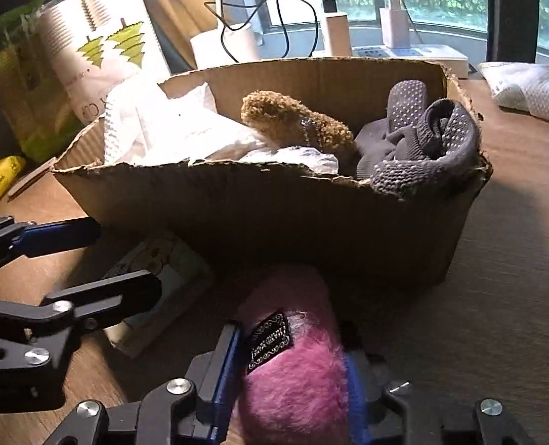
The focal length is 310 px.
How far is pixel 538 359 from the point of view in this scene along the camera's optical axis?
9.0cm

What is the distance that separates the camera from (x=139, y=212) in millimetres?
172

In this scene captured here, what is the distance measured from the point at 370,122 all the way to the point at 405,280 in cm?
12.0

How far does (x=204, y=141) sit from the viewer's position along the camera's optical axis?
191 millimetres

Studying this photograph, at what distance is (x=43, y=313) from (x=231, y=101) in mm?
208

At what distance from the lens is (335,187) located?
10.2 cm

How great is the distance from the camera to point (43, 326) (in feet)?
0.264

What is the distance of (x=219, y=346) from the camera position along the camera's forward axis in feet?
0.315

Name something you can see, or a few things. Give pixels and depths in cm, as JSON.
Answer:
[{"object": "pink plush", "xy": [292, 371], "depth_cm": 8.8}]

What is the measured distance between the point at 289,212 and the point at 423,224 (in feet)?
0.167

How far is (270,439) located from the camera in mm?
84

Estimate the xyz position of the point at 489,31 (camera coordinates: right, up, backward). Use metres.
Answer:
(0.331, 0.313, -0.334)

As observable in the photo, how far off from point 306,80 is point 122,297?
18.1 cm

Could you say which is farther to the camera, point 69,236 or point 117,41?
point 117,41

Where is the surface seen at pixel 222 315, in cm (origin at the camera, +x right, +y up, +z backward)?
(-2.6, -4.6, -14.8)

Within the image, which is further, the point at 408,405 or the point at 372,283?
the point at 372,283

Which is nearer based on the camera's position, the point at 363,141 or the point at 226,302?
the point at 226,302

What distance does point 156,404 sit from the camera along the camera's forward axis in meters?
0.066
